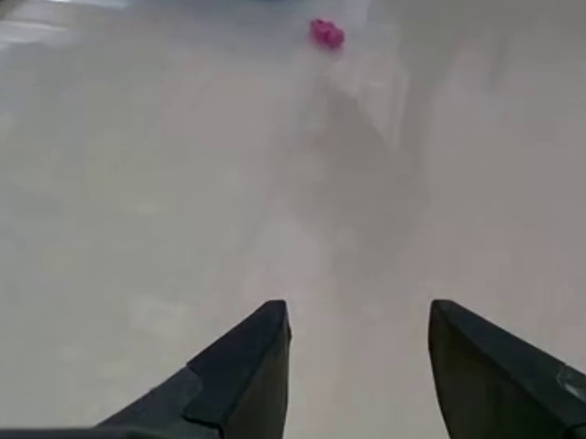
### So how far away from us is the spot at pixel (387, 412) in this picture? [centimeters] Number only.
21.4

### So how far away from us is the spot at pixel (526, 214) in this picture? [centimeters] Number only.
30.0

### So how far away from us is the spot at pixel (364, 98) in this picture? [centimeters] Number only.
38.4

